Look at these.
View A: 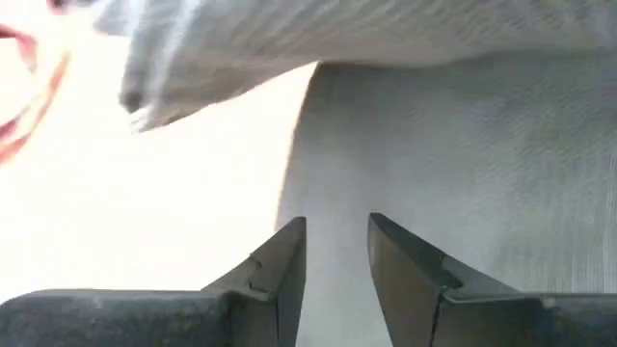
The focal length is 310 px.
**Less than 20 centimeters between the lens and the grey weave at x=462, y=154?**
yes

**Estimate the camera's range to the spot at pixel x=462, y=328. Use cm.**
about 5.3 centimeters

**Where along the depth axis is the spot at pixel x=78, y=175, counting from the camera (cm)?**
about 23.9 centimeters

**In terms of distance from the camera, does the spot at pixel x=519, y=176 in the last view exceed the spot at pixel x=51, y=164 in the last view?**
no

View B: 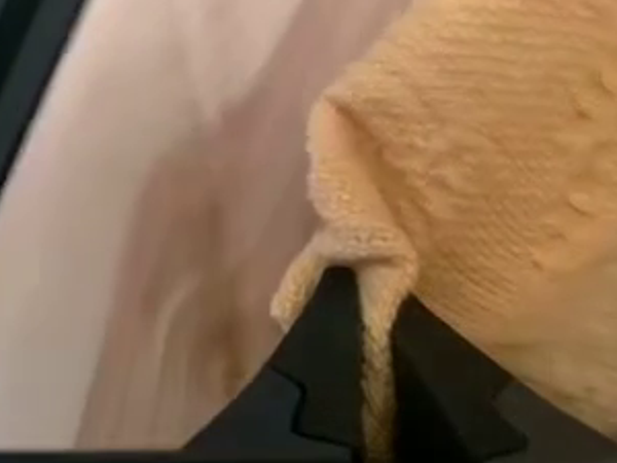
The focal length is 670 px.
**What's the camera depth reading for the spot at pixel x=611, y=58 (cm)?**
about 11.0 centimeters

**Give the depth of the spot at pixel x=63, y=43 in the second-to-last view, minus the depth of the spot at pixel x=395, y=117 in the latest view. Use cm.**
19.5 centimeters

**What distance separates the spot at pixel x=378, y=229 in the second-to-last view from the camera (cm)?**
about 9.5 centimeters

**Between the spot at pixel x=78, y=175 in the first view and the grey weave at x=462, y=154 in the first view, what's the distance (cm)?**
about 27.0 centimeters

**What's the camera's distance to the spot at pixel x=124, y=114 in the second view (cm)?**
about 11.4 centimeters

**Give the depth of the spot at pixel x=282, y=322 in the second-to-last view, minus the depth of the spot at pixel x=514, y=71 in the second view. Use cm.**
-4.6 centimeters

